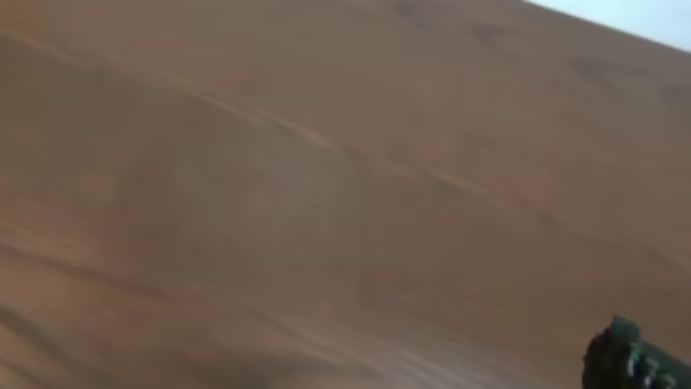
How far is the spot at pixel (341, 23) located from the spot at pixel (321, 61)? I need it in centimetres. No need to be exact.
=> Approx. 7 centimetres
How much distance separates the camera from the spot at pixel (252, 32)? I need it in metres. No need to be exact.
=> Approx. 0.67 metres
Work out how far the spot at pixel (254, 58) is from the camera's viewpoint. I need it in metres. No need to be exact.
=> Approx. 0.65 metres
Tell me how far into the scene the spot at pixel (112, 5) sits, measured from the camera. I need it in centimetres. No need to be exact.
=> Approx. 65 centimetres
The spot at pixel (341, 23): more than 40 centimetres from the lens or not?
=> Yes
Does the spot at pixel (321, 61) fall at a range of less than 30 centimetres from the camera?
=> No
